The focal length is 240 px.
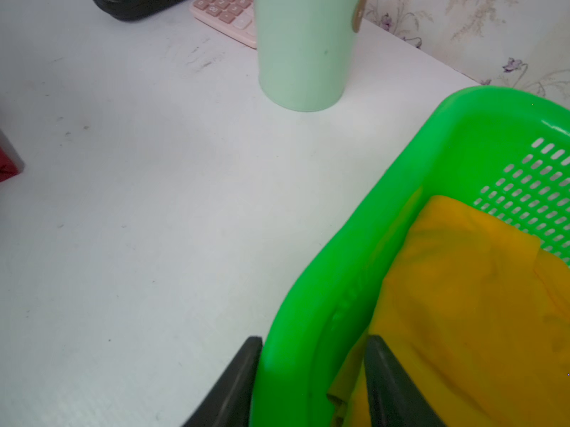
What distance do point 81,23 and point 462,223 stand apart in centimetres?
47.5

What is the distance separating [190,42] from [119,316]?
300mm

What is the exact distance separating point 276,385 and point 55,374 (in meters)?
0.16

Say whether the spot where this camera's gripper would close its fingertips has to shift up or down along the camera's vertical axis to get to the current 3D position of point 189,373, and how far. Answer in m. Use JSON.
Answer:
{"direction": "down", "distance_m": 0.045}

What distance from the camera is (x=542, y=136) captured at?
0.15 meters

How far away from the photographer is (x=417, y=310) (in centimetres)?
15.6

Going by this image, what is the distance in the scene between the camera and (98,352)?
6.44 inches

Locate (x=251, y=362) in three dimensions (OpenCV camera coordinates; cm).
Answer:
(-1.0, 4.5, 8.0)

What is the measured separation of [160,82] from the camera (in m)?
0.28

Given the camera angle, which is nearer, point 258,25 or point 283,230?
point 283,230

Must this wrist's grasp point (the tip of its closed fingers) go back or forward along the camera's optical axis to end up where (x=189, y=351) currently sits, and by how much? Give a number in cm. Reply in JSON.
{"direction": "forward", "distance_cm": 7.0}

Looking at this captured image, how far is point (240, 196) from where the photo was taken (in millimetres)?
218

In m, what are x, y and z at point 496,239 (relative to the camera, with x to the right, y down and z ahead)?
(0.178, 0.021, 0.184)

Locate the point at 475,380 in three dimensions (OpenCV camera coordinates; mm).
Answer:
(118, 97, 137)

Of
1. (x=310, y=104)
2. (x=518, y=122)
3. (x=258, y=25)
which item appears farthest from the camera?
(x=310, y=104)

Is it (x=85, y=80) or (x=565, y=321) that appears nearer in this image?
(x=565, y=321)

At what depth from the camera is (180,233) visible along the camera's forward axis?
201 mm

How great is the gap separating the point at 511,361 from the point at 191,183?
0.27 m

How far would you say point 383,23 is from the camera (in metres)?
0.38

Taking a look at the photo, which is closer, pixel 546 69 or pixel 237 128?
pixel 237 128

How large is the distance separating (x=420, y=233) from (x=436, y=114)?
0.289 ft

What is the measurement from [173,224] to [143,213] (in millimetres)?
27

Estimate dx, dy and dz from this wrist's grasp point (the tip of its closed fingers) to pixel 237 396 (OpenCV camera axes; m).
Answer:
(-0.023, -0.005, -0.029)

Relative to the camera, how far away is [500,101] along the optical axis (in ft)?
0.49

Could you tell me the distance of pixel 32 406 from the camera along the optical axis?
152 millimetres

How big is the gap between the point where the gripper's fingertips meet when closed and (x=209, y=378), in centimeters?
9.8

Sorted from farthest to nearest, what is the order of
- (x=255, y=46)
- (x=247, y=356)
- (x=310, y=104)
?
(x=255, y=46) > (x=310, y=104) > (x=247, y=356)
